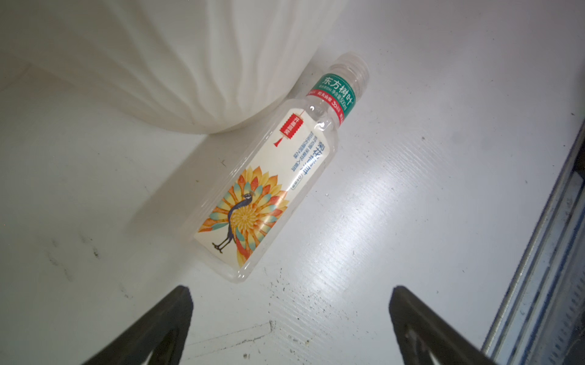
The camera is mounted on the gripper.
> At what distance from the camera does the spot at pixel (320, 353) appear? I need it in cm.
It's about 21.6 cm away.
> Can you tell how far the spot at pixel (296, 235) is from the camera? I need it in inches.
About 8.4 in from the camera.
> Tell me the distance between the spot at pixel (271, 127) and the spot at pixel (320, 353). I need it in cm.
Just about 22.2 cm.
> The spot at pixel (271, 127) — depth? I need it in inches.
Close to 5.9 in.
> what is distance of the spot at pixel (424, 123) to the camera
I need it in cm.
25.3 cm from the camera.
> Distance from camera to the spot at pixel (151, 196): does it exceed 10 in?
No.
